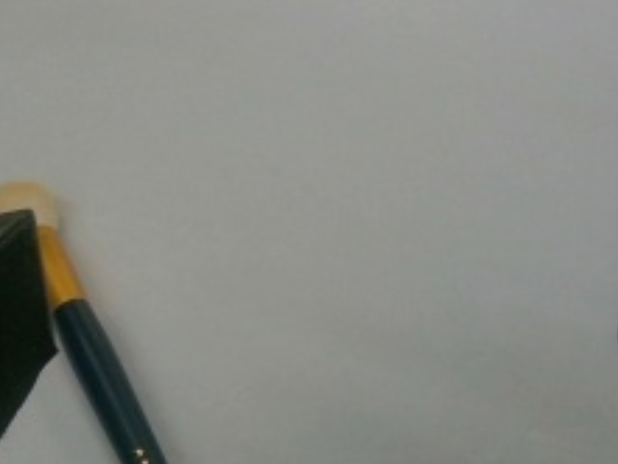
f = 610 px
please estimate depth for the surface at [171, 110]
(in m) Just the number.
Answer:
0.294
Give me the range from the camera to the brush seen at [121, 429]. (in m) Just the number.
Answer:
0.155
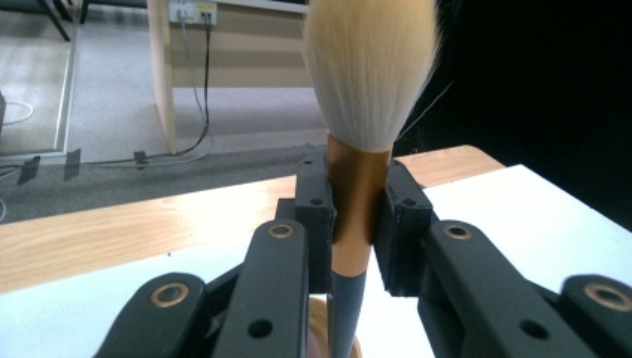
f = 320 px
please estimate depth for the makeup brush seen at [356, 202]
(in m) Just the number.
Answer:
0.092
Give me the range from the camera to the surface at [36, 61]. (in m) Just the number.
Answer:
2.165
